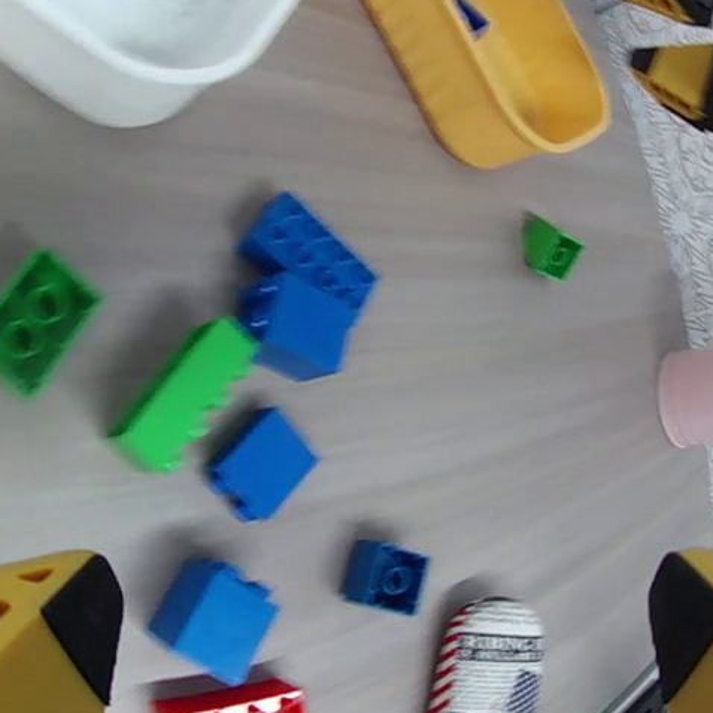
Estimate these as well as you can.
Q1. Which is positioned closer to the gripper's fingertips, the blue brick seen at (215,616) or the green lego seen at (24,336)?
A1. the blue brick

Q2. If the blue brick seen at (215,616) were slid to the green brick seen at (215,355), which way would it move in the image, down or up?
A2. up

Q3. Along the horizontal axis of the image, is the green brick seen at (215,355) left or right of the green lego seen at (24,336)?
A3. right

